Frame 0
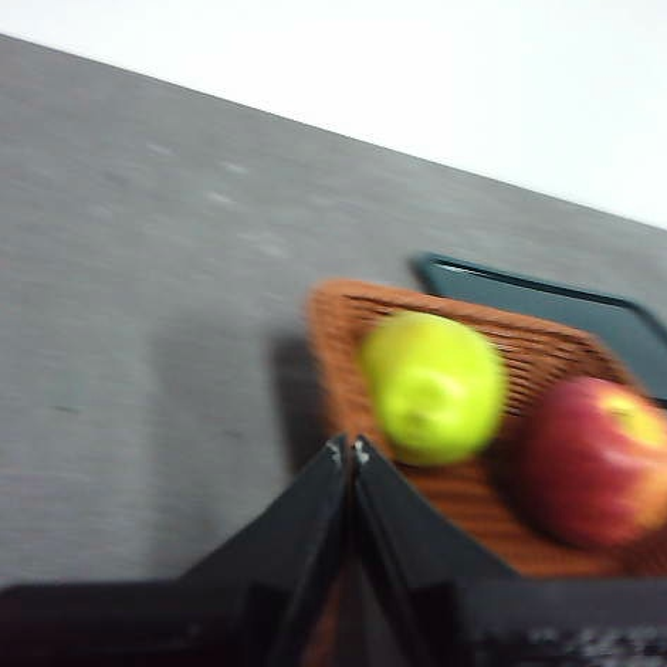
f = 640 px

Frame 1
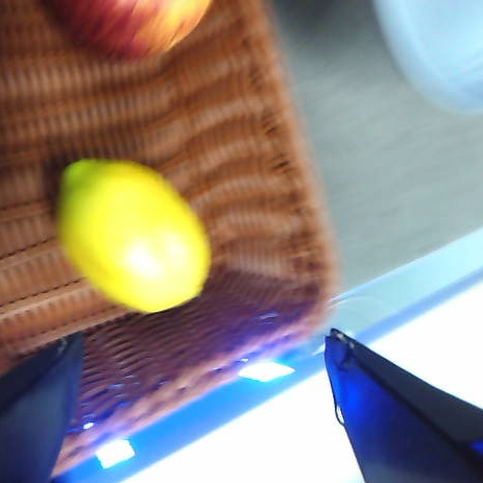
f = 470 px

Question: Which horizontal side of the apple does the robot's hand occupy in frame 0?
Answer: left

